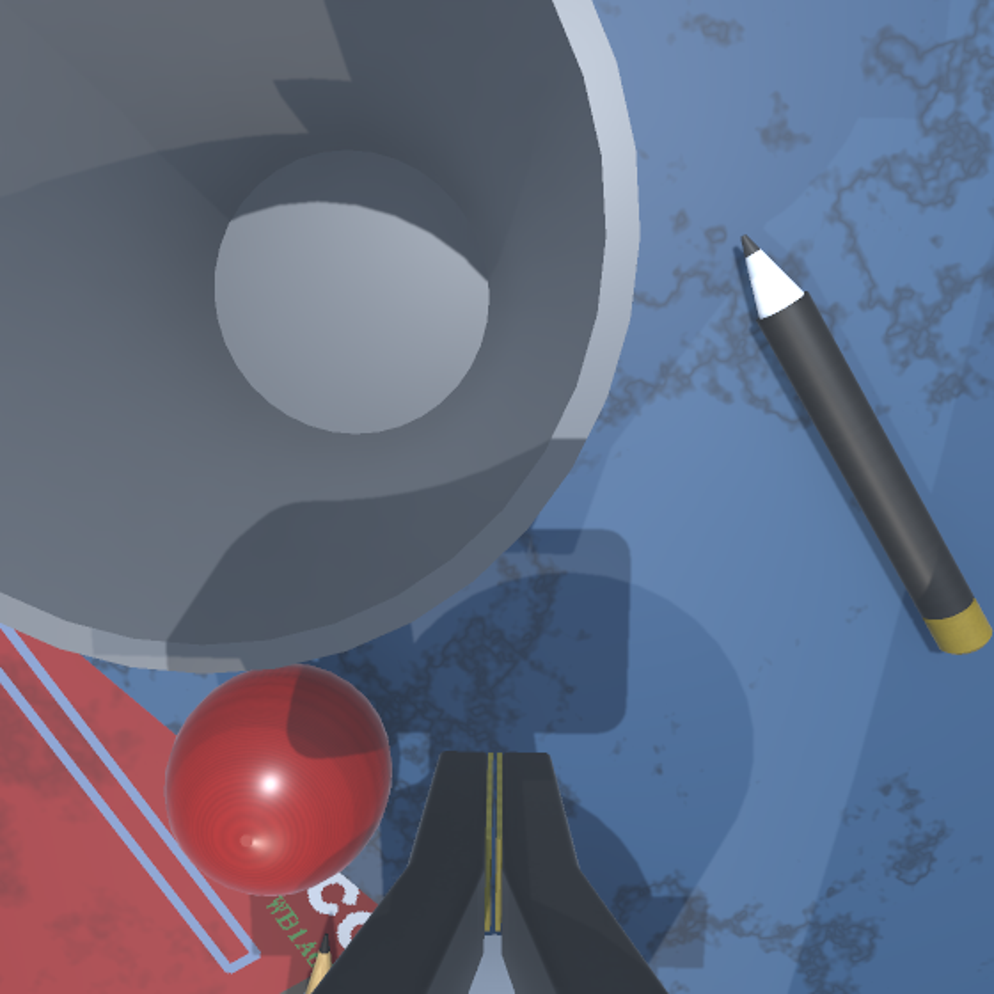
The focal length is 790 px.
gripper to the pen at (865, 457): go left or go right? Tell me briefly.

Compared with the jaws, the pen at (865, 457) is off to the right.

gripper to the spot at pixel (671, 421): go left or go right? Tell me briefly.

Compared with the jaws, the spot at pixel (671, 421) is off to the right.

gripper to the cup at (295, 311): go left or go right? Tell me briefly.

Compared with the jaws, the cup at (295, 311) is off to the left.

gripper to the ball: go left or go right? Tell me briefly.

Compared with the jaws, the ball is off to the left.

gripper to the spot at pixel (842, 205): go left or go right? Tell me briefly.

Compared with the jaws, the spot at pixel (842, 205) is off to the right.

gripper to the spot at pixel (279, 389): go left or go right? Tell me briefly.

Compared with the jaws, the spot at pixel (279, 389) is off to the left.

